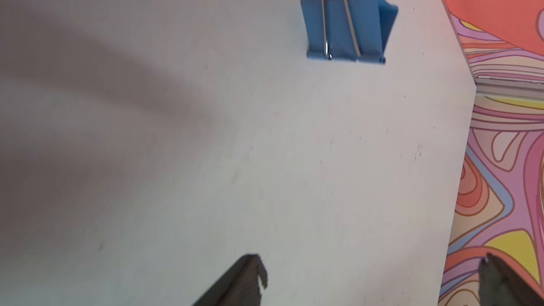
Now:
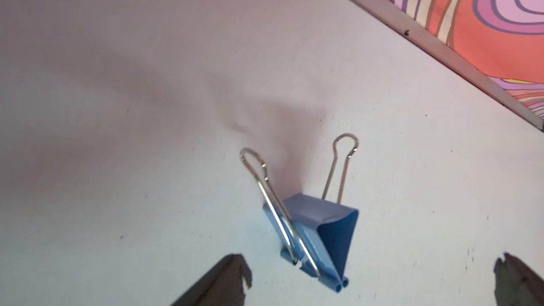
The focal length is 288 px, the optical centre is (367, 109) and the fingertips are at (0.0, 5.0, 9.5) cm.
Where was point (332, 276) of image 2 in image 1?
[373, 53]
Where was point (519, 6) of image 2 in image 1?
out of view
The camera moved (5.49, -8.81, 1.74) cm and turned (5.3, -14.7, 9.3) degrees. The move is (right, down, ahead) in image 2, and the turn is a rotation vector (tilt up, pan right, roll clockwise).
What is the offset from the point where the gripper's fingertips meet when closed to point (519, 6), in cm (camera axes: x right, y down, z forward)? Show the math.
Match in image 1: out of view, so can't triangulate
Depth ≈ 26.2 cm
Right of the camera ≈ 13.8 cm
Down from the camera ≈ -8.8 cm
From the fingertips = (right, down, depth) - fingertips = (13.8, -8.8, 26.2) - (0.0, 5.0, 9.5) = (13.8, -13.8, 16.7) cm
Is that point where the fingertips would close? no
